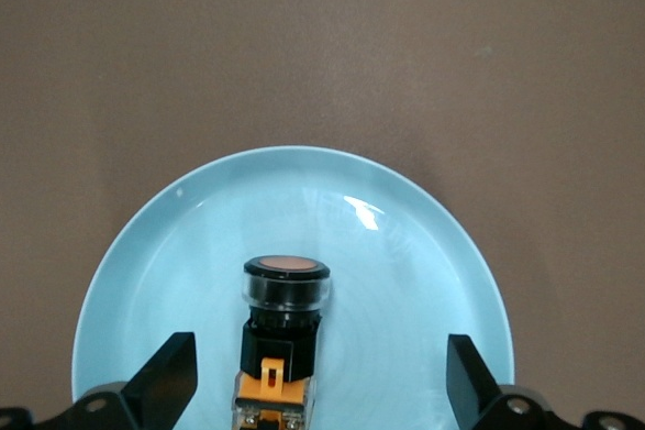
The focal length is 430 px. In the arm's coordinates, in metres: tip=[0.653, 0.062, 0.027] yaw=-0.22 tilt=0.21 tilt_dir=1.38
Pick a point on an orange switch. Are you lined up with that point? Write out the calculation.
Orange switch: pixel (280, 345)
Spot straight below the gripper: (326, 340)
Gap right in the picture ≈ -0.016 m
Gap up in the picture ≈ 0.006 m
Picture right, in the arm's axes = (cos(yaw), sin(yaw)) = (cos(-0.22), sin(-0.22)) = (0.976, -0.218)
Picture up, in the arm's axes = (-sin(yaw), cos(yaw)) = (0.218, 0.976)
Move = gap right · picture right + gap up · picture up = -0.016 · (0.976, -0.218) + 0.006 · (0.218, 0.976) = (-0.014, 0.009) m
Goal = tip + move = (0.653, 0.062) + (-0.014, 0.009) = (0.639, 0.071) m
Length of the move = √((-0.014)² + 0.009²) = 0.017 m
Lined up (within 0.02 m)? 0.017 < 0.02, so yes
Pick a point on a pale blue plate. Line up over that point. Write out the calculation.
Pale blue plate: pixel (192, 258)
Spot straight below the gripper: (326, 340)
Gap right in the picture ≈ -0.063 m
Gap up in the picture ≈ 0.037 m
Picture right, in the arm's axes = (cos(yaw), sin(yaw)) = (cos(-0.22), sin(-0.22)) = (0.976, -0.218)
Picture up, in the arm's axes = (-sin(yaw), cos(yaw)) = (0.218, 0.976)
Move = gap right · picture right + gap up · picture up = -0.063 · (0.976, -0.218) + 0.037 · (0.218, 0.976) = (-0.053, 0.050) m
Goal = tip + move = (0.653, 0.062) + (-0.053, 0.050) = (0.600, 0.112) m
Length of the move = √((-0.053)² + 0.050²) = 0.073 m
Lined up already (within 0.02 m)? 0.073 ≥ 0.02, so no
